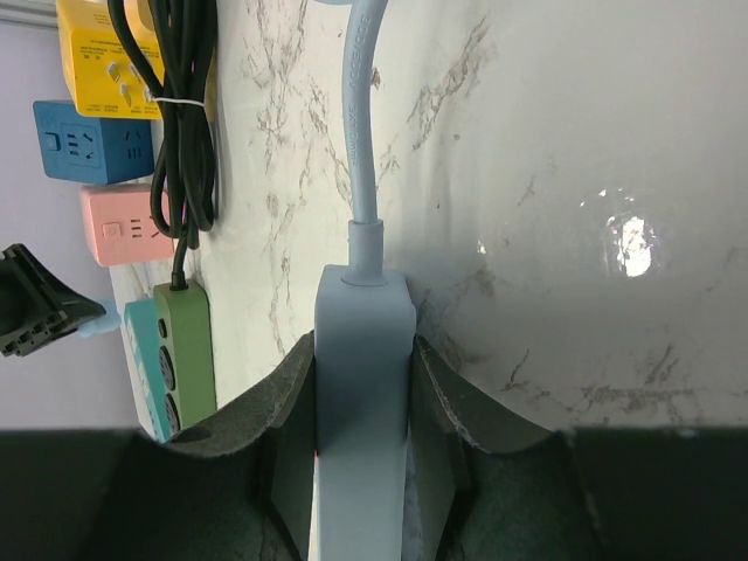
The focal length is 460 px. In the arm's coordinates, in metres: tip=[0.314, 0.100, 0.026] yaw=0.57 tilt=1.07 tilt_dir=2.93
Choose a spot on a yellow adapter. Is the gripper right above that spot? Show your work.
Yellow adapter: pixel (105, 84)
Spot straight below the gripper: (409, 333)
Offset right in the image ≈ -0.265 m
Offset up in the image ≈ 0.124 m
Image right, in the arm's axes = (cos(yaw), sin(yaw)) = (cos(0.57), sin(0.57)) = (0.842, 0.540)
Image up, in the arm's axes = (-sin(yaw), cos(yaw)) = (-0.540, 0.842)
Move = offset right × image right + offset up × image up = -0.265 × (0.842, 0.540) + 0.124 × (-0.540, 0.842) = (-0.290, -0.039) m
Target = tip + move = (0.314, 0.100) + (-0.290, -0.039) = (0.024, 0.061) m
Distance to move = √((-0.290)² + (-0.039)²) = 0.293 m
Lined up (within 0.02 m)? 0.293 ≥ 0.02, so no
